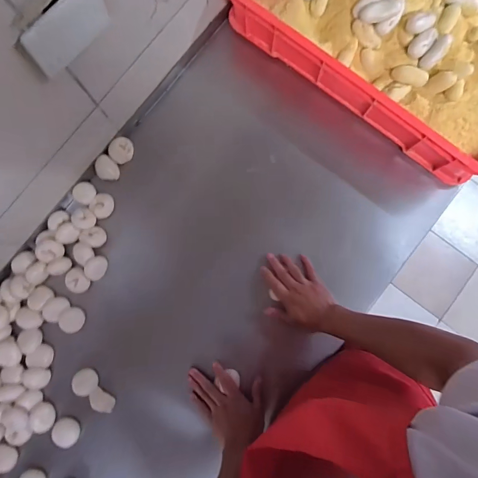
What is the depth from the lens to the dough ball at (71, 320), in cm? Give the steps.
Edge pixels: (58, 319), (85, 319)
Actual size parallel to the image plane ≈ 5.4 cm
Apparent size = 85 − 58 = 27 px
Focal length ≈ 340 px
Depth = focal length × actual size / apparent size = 340 × 5.4 / 27 = 68.0 cm
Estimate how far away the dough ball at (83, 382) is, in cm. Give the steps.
Edge pixels: (85, 368), (85, 396)
Actual size parallel to the image plane ≈ 5.6 cm
Apparent size = 396 − 368 = 28 px
Depth = focal length × actual size / apparent size = 340 × 5.6 / 28 = 68.0 cm
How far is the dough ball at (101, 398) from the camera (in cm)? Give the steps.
Edge pixels: (89, 394), (113, 409)
Actual size parallel to the image plane ≈ 5.5 cm
Apparent size = √((113 − 89)² + (409 − 394)²) = 28 px
Depth = focal length × actual size / apparent size = 340 × 5.5 / 28 = 66.8 cm
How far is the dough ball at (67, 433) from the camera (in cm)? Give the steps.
Edge pixels: (65, 416), (65, 449)
Actual size parallel to the image plane ≈ 6.2 cm
Apparent size = 449 − 416 = 33 px
Depth = focal length × actual size / apparent size = 340 × 6.2 / 33 = 63.9 cm
